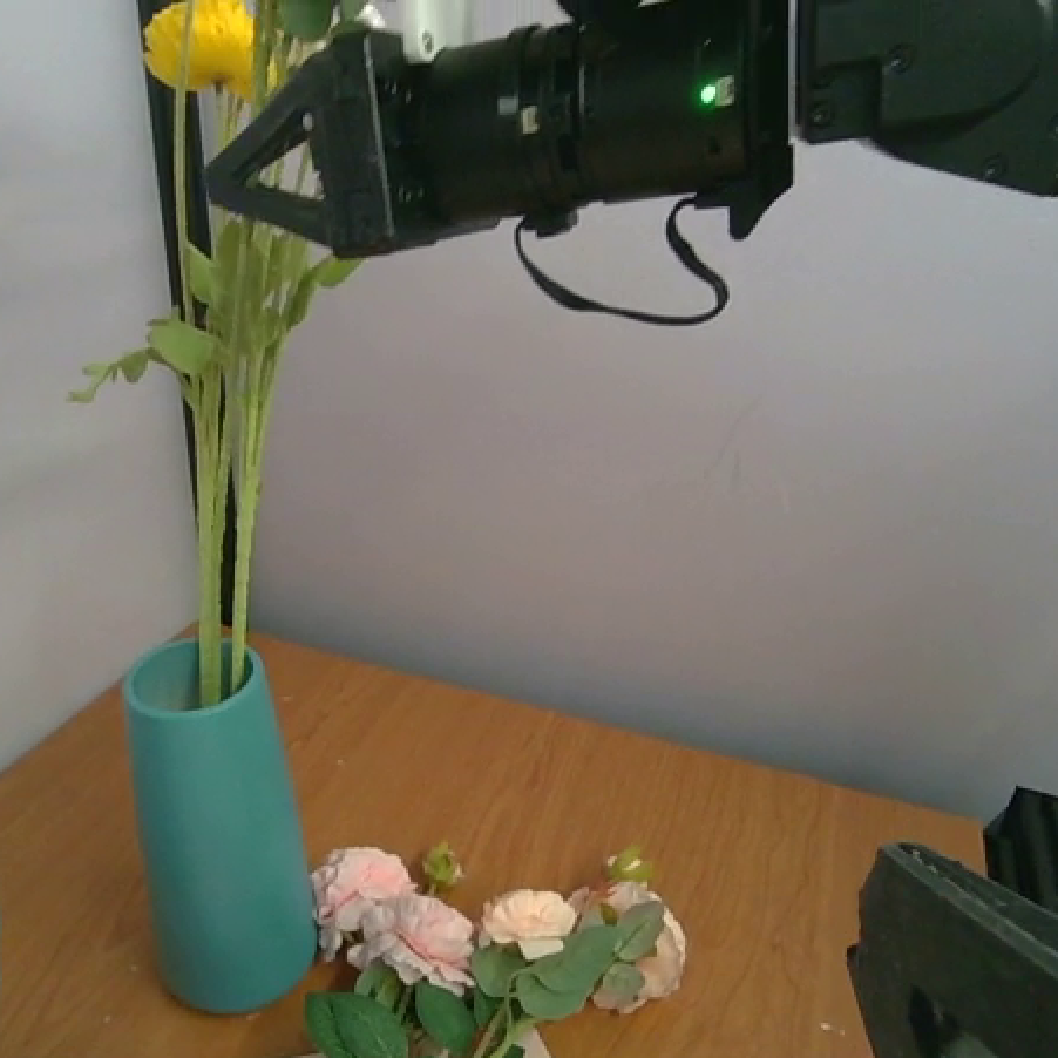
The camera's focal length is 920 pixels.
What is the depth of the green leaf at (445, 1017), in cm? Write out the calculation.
Real span ~ 3.9 cm
Opposite edges: (415, 987), (468, 1040)
Apparent span = sqrt((468 - 415)**2 + (1040 - 987)**2) = 75 px
Distance from the camera = focal length * real span / apparent span = 920 * 3.9 / 75 = 47.8 cm
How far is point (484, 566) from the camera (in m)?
0.82
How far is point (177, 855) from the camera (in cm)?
47.9
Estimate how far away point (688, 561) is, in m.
0.74
